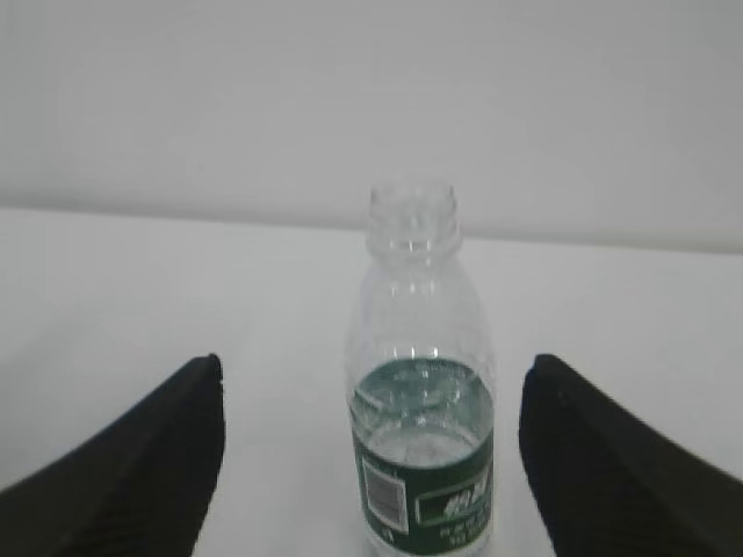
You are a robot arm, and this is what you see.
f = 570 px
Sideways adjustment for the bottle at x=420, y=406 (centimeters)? 2.0 to the right
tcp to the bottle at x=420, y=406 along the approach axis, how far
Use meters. 0.065
